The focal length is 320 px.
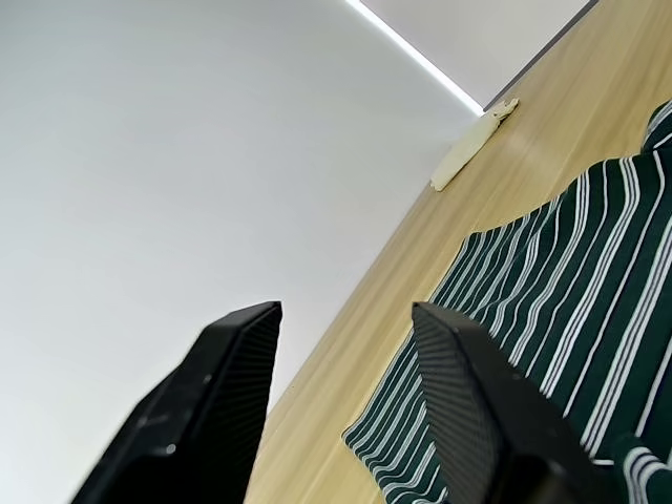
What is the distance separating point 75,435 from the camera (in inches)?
22.23

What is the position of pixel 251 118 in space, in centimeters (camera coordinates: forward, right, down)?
(69.6, -19.5, -33.7)

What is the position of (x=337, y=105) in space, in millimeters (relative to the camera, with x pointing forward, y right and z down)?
(756, -7, -396)

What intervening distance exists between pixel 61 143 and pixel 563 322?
0.822 meters

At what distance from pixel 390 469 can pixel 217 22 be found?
900mm

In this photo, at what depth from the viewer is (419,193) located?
0.799 metres

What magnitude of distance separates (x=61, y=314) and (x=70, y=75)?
18.45 inches

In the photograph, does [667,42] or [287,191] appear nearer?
[667,42]

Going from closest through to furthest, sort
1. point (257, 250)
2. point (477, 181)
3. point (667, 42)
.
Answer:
point (667, 42), point (477, 181), point (257, 250)

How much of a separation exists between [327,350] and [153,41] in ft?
2.418

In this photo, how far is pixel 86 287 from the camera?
587 mm

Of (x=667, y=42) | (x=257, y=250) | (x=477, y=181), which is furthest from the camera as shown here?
(x=257, y=250)

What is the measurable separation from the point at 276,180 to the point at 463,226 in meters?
0.423

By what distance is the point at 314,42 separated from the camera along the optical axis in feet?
2.490

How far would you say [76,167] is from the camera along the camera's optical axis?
59.8cm

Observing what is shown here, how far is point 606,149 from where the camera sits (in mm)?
272

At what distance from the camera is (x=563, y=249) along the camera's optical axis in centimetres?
23.0

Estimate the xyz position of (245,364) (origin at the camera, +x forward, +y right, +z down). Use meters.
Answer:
(0.070, -0.021, 0.021)

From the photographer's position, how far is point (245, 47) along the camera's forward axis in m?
0.714

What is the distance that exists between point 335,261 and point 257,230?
0.604ft

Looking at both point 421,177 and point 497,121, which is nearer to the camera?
point 497,121

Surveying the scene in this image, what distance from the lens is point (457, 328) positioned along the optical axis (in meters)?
0.073

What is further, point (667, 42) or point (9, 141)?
point (9, 141)
